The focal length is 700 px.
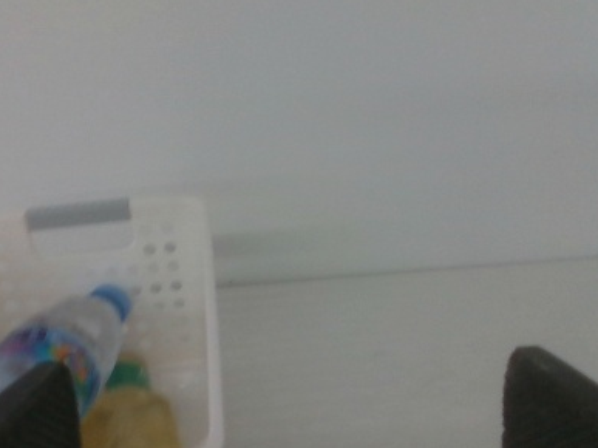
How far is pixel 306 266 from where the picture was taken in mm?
655

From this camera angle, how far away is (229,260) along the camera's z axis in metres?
0.65

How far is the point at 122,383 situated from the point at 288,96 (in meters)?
0.26

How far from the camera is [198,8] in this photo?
1.734ft

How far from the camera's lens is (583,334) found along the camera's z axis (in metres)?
0.56

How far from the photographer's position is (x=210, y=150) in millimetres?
588

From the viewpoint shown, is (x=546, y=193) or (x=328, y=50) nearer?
(x=328, y=50)

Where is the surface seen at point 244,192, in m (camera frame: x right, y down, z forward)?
(-0.047, -0.028, 0.612)

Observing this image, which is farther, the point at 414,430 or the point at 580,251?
the point at 580,251

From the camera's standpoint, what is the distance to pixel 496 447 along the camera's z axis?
1.521 feet

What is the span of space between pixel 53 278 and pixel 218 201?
0.17 meters

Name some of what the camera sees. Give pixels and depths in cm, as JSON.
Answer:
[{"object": "tea bottle", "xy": [135, 417], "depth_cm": 43.0}]

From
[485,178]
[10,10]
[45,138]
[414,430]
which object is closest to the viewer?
[414,430]

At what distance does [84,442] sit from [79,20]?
0.31 metres

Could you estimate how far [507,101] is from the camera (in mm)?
583

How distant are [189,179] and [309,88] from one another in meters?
0.13

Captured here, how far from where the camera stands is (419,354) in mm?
550

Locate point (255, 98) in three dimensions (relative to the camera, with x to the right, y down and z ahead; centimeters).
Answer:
(-3.5, -10.2, 56.8)
